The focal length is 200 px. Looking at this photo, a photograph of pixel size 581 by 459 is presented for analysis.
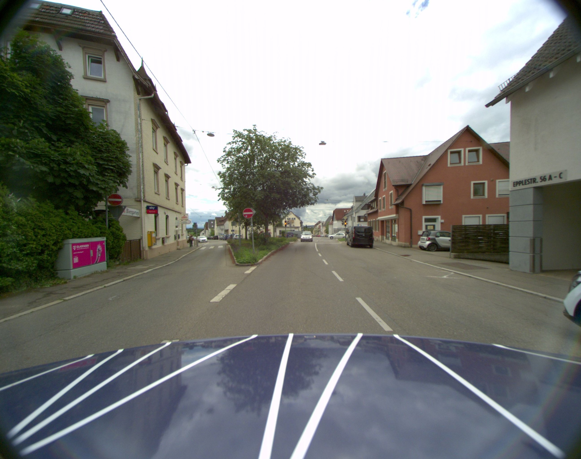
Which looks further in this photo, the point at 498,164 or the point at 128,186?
the point at 498,164

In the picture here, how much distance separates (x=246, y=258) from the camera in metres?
10.4

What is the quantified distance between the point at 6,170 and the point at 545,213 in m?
17.7

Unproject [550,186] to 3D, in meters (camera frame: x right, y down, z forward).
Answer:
(7.95, -1.40, 6.27)

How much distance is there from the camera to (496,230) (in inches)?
418

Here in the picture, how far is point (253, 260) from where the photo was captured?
9.44m

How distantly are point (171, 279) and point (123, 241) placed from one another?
539 centimetres

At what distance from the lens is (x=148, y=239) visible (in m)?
13.9

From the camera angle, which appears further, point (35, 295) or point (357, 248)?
point (357, 248)

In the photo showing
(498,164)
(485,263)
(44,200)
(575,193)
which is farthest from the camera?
(498,164)

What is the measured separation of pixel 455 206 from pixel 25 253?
2429cm

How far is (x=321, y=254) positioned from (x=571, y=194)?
1044cm

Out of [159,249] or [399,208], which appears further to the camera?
[399,208]

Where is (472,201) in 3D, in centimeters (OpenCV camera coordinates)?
(1468, -244, 1653)

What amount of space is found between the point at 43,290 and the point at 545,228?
55.3 ft

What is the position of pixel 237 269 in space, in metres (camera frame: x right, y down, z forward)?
(-2.36, 1.68, 8.97)

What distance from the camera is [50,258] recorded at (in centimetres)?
710

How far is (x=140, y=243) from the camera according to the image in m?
13.4

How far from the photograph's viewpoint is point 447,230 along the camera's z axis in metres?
17.0

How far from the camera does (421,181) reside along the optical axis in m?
17.0

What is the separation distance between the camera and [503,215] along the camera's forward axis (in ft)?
53.0

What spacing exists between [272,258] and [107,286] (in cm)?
759

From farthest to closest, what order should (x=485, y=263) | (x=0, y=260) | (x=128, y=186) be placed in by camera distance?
(x=128, y=186) → (x=485, y=263) → (x=0, y=260)
